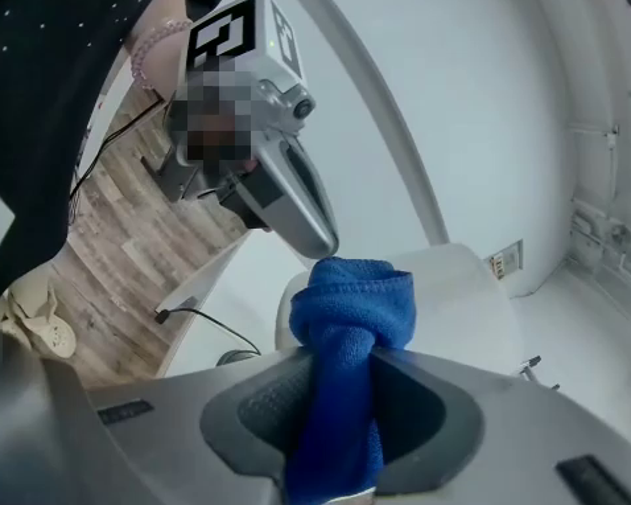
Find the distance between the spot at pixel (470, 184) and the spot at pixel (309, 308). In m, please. 1.73
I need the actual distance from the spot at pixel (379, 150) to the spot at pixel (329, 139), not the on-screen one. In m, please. 0.38
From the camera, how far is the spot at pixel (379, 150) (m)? 1.35
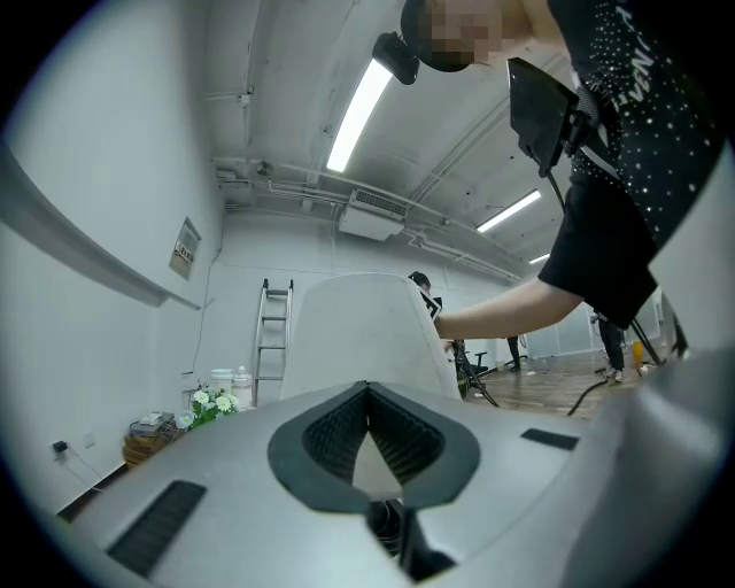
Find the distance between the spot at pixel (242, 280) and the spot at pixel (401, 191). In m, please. 2.85
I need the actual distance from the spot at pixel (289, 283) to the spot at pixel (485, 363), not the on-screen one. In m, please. 4.51
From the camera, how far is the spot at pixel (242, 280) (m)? 2.10
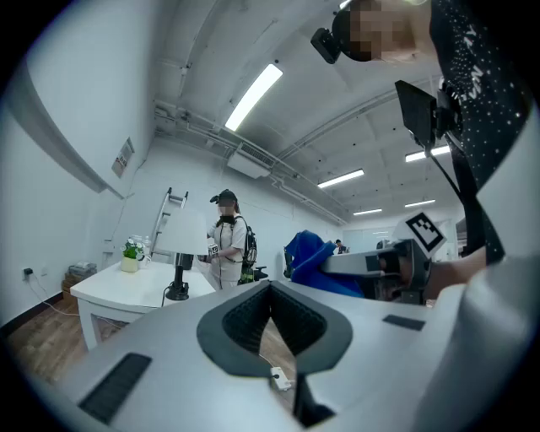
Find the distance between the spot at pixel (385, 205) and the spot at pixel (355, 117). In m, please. 5.34
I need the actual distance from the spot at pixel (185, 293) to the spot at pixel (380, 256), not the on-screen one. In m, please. 0.63
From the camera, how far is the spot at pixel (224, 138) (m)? 2.41
